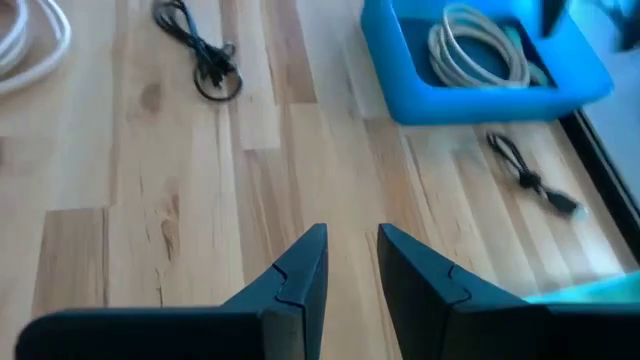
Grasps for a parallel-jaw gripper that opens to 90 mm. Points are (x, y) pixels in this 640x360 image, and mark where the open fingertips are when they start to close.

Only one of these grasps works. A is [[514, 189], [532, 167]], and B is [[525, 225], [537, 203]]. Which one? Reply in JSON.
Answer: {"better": "A", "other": "misses"}

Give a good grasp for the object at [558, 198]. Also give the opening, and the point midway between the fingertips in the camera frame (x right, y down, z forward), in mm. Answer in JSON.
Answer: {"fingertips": [[514, 196], [538, 169]], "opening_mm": 59, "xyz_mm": [220, 2, 352]}

